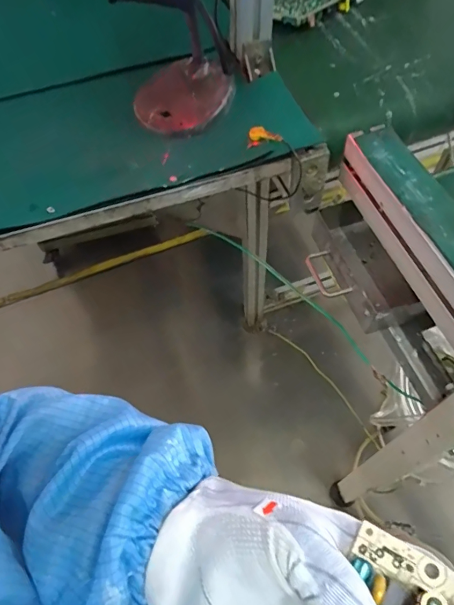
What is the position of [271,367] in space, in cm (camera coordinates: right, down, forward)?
(11.9, 17.3, 113.4)

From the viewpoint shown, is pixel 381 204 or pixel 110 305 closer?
pixel 381 204

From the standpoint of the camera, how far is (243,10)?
493 millimetres

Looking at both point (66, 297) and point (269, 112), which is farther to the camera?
point (66, 297)

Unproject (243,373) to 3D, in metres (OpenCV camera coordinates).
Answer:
(0.045, 0.189, 1.141)

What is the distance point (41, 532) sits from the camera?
9.01 inches

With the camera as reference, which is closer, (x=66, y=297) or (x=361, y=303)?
(x=361, y=303)

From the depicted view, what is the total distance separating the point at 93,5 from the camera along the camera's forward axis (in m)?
0.824

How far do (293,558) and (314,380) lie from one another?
94.7 centimetres

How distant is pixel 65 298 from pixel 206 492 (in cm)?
121.0

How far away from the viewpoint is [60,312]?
1329mm

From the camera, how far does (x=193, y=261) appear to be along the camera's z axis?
1367 mm

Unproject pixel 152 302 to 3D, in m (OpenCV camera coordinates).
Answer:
(-0.242, -0.001, 1.396)

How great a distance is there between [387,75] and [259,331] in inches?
29.85

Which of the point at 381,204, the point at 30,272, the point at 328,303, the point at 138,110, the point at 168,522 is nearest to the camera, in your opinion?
the point at 168,522

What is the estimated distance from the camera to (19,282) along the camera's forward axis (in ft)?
4.347

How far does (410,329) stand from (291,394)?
666mm

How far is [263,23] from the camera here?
502 mm

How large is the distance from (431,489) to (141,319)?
930 mm

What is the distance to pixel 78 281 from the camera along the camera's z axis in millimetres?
1316

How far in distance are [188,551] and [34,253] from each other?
121.3 centimetres

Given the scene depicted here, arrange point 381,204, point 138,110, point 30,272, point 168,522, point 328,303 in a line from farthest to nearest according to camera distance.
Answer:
point 30,272 → point 328,303 → point 138,110 → point 381,204 → point 168,522

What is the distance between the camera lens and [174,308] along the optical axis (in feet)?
4.631
